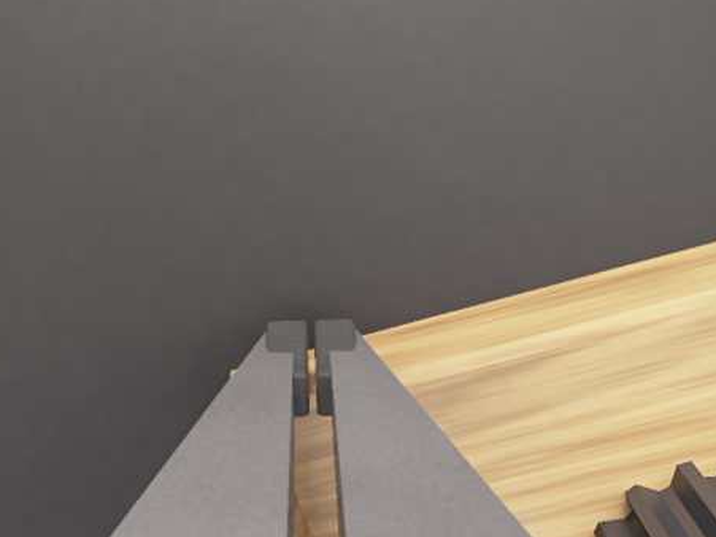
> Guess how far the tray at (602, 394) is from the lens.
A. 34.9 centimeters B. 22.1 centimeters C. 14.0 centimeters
C. 14.0 centimeters
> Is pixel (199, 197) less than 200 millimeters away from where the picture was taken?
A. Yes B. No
A. Yes
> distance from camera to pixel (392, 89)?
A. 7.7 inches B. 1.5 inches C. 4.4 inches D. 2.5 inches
C. 4.4 inches
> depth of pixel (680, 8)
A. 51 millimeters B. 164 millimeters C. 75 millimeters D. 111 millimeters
D. 111 millimeters
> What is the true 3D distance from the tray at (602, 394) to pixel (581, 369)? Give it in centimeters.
0.8 centimeters.
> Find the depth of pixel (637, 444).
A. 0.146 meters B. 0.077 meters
A. 0.146 meters
